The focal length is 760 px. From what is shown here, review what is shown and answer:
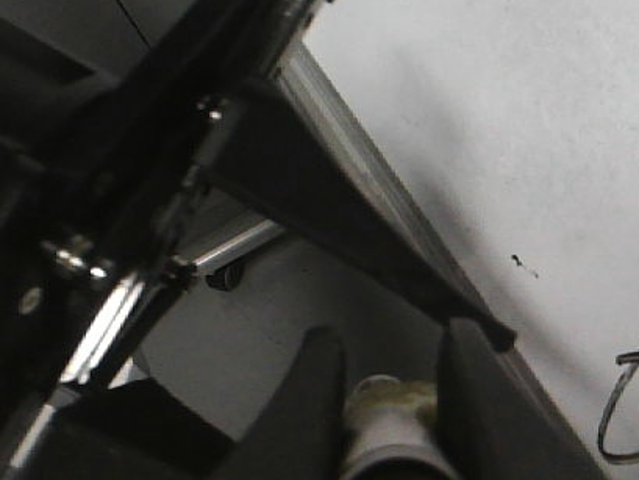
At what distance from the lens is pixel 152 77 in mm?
146

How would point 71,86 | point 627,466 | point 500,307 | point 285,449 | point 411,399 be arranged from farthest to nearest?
point 500,307
point 627,466
point 71,86
point 411,399
point 285,449

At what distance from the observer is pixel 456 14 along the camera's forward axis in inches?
10.53

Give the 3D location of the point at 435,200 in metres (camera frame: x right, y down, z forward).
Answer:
(0.043, -0.014, 0.280)

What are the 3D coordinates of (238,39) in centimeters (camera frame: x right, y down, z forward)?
(-1.7, -4.3, 16.4)

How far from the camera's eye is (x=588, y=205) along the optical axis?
22.4 cm

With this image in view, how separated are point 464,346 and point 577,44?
153mm

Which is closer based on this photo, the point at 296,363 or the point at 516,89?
the point at 296,363

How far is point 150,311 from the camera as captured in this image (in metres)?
0.182

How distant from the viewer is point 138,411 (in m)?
0.158

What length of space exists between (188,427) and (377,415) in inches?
2.83

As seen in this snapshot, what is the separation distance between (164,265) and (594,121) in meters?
0.132

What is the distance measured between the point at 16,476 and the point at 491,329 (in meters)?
0.095

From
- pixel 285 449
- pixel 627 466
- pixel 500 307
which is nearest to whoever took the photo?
pixel 285 449

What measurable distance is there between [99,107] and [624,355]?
0.510ft

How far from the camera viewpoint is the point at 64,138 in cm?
14.2

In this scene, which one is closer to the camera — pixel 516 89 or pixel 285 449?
pixel 285 449

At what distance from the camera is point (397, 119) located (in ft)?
0.978

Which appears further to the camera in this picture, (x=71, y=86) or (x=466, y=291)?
(x=466, y=291)

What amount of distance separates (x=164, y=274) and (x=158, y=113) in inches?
2.14

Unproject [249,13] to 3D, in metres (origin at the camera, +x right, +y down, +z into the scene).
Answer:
(-0.015, -0.048, 0.162)

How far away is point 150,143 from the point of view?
0.152 metres

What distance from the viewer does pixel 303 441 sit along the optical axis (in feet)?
0.270
